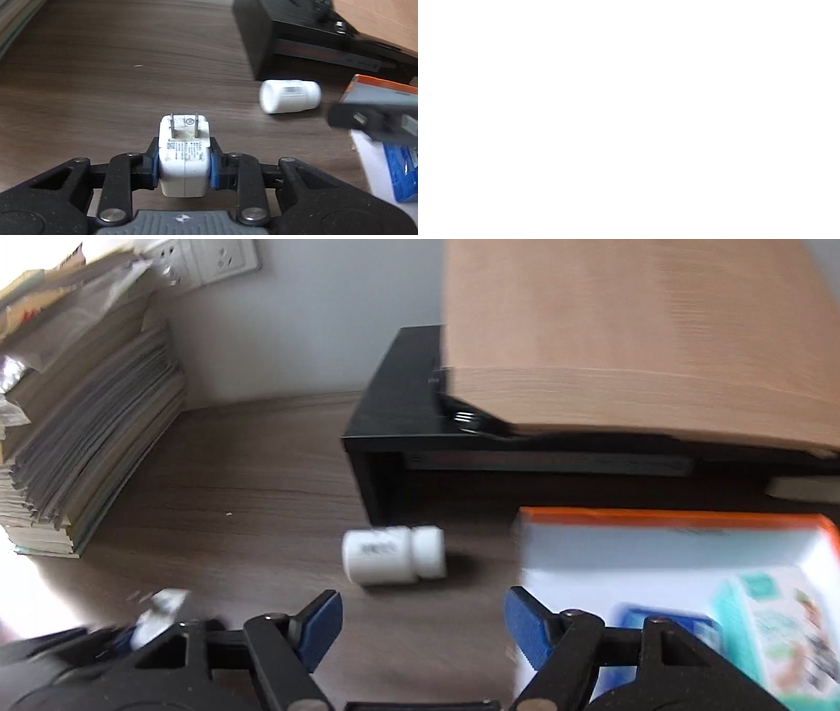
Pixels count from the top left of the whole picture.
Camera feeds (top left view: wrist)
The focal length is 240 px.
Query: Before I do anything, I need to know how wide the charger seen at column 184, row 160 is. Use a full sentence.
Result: To fit around the charger seen at column 184, row 160, the fingers should spread 1.0 inches.
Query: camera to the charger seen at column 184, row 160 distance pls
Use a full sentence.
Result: From the viewpoint of this photo, the charger seen at column 184, row 160 is 4.4 inches away.
